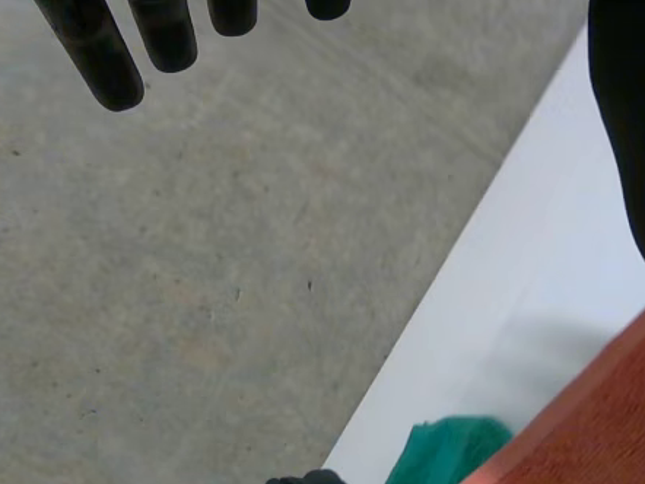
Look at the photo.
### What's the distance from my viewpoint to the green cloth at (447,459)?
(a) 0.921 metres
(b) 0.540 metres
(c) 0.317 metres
c

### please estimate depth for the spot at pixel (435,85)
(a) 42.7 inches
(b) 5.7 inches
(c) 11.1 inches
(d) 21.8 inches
d

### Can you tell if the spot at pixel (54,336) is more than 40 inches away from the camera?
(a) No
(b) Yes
a

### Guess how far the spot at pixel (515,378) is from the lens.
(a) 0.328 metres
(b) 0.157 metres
a

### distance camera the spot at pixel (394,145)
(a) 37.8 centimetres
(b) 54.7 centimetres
b

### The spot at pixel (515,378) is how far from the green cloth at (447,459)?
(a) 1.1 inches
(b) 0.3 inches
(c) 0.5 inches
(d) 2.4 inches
d

